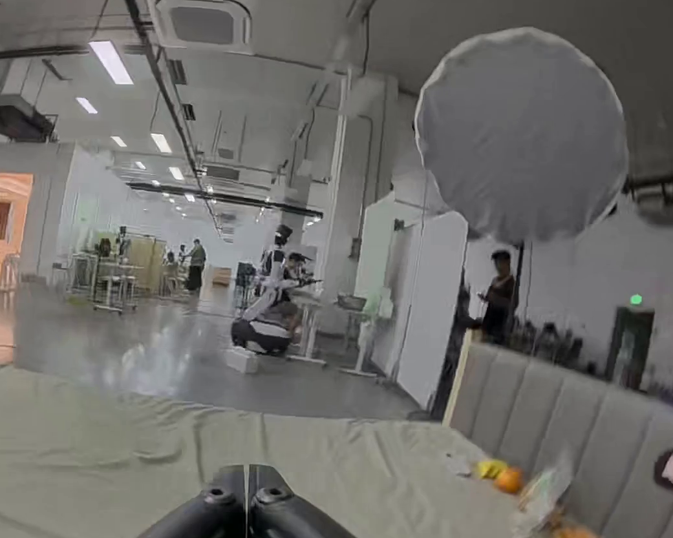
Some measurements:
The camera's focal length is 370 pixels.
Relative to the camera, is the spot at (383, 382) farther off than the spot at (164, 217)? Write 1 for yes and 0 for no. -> 0
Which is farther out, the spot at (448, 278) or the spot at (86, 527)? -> the spot at (448, 278)
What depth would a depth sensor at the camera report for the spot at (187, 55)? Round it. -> about 21 feet
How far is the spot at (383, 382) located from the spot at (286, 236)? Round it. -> about 7 feet
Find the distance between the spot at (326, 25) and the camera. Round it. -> about 18 feet
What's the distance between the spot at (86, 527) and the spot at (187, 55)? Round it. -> about 27 feet
